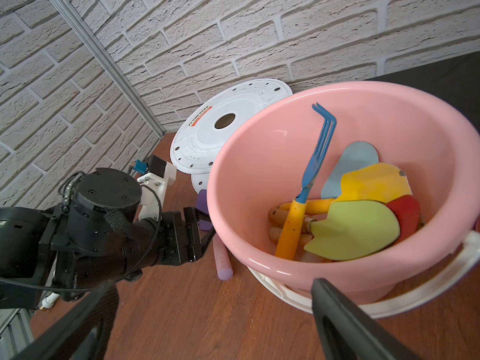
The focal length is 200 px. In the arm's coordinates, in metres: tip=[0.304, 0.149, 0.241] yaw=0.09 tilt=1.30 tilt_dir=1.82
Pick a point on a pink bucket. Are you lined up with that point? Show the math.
Pink bucket: pixel (248, 174)
Where the gripper would land, going straight down: (313, 356)
Offset right in the picture: about -0.008 m
Offset up in the picture: about 0.175 m
Picture right, in the arm's axes = (cos(yaw), sin(yaw)) = (cos(0.09), sin(0.09)) = (0.996, 0.090)
Picture up, in the arm's axes = (-sin(yaw), cos(yaw)) = (-0.090, 0.996)
Move = offset right * picture right + offset up * picture up = -0.008 * (0.996, 0.090) + 0.175 * (-0.090, 0.996) = (-0.024, 0.174) m
Goal = tip + move = (0.304, 0.149) + (-0.024, 0.174) = (0.280, 0.323) m
Length of the move = sqrt((-0.024)^2 + 0.174^2) = 0.176 m
Lined up (within 0.02 m)? 0.176 >= 0.02, so no
